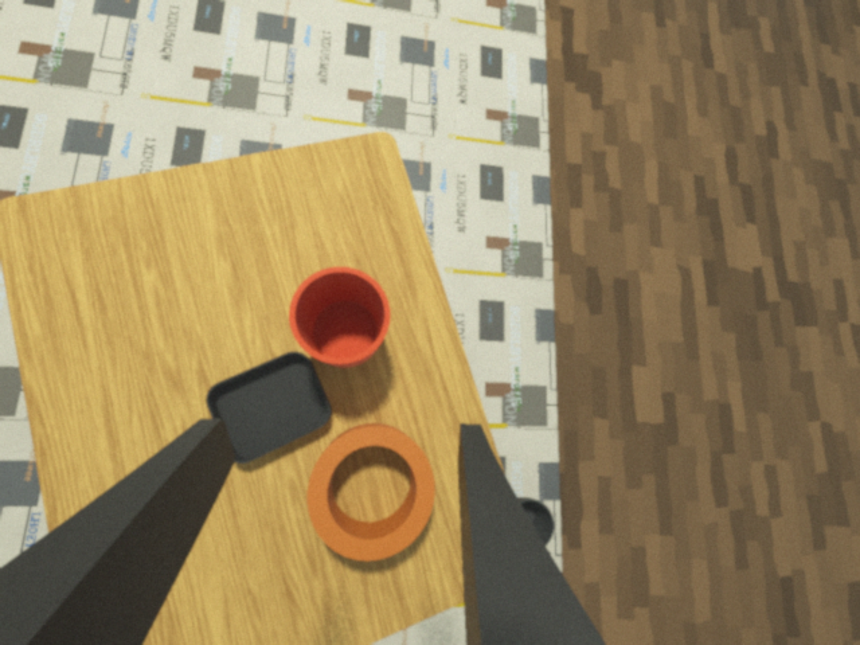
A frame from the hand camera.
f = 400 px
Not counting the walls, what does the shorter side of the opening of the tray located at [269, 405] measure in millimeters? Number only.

74

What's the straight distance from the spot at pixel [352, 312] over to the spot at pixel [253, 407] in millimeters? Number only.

132

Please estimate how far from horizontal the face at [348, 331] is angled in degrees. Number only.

0

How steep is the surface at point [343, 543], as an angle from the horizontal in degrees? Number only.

0

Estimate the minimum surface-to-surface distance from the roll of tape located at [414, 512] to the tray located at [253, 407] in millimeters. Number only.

16

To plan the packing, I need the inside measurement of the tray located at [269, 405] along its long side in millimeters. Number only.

93

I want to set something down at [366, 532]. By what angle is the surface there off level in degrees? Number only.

89

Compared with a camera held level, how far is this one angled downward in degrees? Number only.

76

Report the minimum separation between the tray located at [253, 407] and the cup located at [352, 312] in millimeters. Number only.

7

